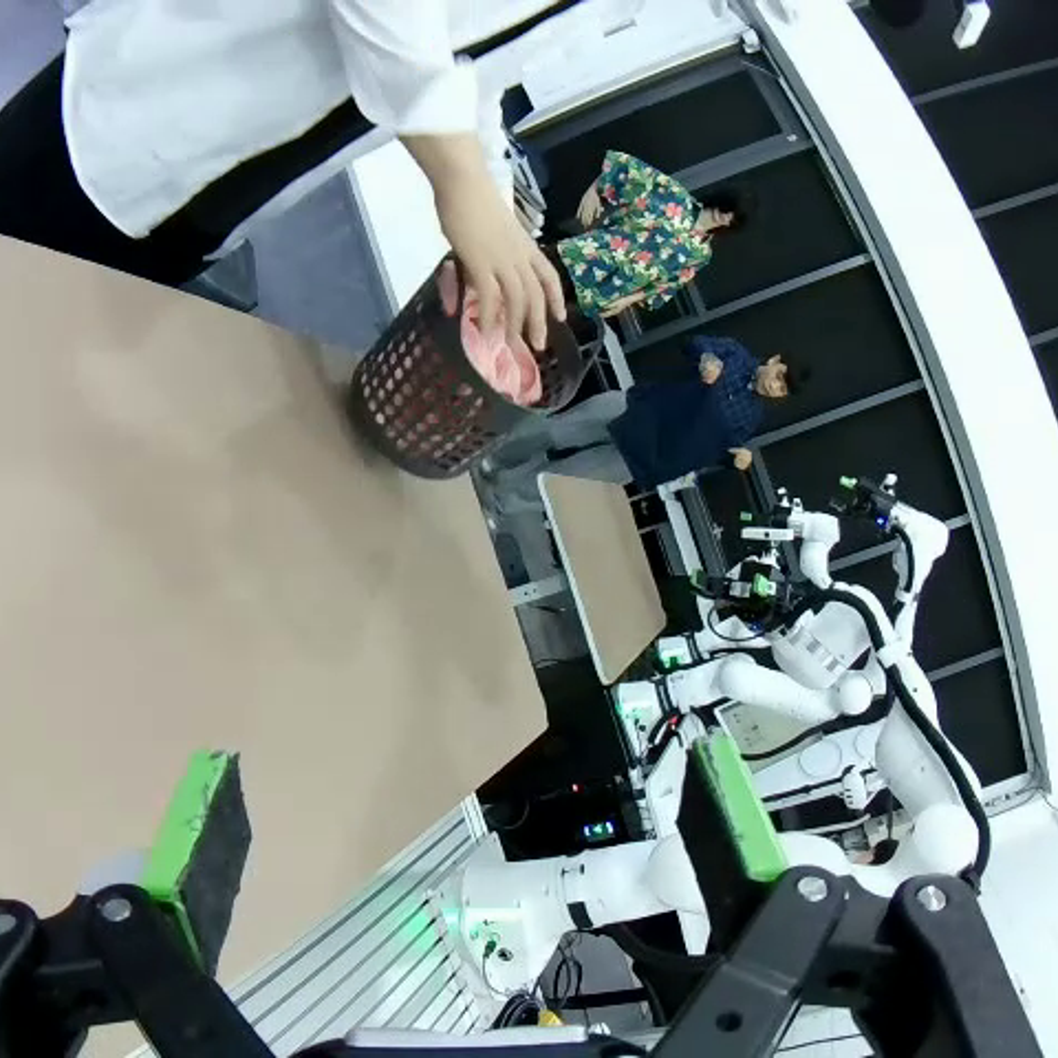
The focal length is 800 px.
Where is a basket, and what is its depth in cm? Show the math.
Pixel: (428, 413)
Edges: (392, 325), (518, 424)
Apparent span = √((518 - 392)² + (424 - 325)²) = 160 px
Real span ≈ 18.5 cm
Depth = focal length × real span / apparent span = 800 × 18.5 / 160 = 92.5 cm
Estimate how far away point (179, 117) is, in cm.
63.1
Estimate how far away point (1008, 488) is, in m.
3.932
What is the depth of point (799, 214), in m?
4.469
